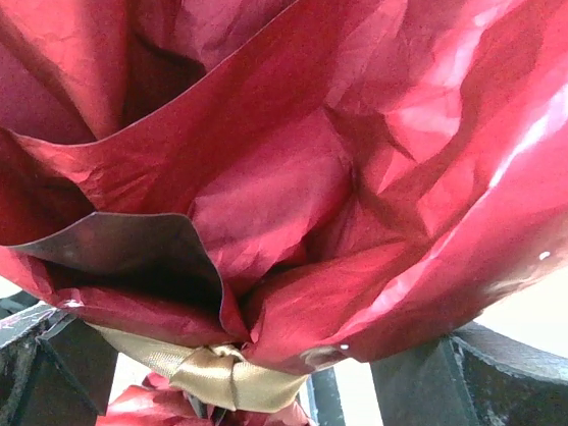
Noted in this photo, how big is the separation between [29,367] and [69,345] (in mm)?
18

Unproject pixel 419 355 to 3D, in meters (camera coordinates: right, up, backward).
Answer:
(0.029, -0.031, -0.098)

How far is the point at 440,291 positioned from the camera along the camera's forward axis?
0.251ft

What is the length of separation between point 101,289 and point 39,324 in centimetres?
1.5

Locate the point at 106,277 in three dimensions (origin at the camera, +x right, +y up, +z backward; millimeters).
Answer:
(-42, -15, -100)

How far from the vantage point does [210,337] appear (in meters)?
0.11

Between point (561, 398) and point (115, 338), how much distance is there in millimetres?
97

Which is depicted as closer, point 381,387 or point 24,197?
point 24,197

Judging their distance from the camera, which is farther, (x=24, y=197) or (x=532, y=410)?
(x=24, y=197)

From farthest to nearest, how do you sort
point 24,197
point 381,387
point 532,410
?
1. point 381,387
2. point 24,197
3. point 532,410

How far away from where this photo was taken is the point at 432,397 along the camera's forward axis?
9.1 cm

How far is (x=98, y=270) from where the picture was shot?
3.83 inches

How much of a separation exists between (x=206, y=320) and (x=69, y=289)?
0.03m

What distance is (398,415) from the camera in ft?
0.37

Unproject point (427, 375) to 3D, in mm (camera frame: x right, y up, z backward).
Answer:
(30, -34, -94)

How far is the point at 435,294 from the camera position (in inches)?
3.02

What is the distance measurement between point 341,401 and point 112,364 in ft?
1.41

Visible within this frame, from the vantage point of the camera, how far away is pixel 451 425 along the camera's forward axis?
83mm

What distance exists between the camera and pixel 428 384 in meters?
0.09

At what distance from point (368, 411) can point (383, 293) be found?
450mm

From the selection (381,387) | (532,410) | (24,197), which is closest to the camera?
(532,410)

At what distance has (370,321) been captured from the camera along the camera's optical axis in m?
0.08

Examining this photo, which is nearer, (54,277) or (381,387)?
(54,277)
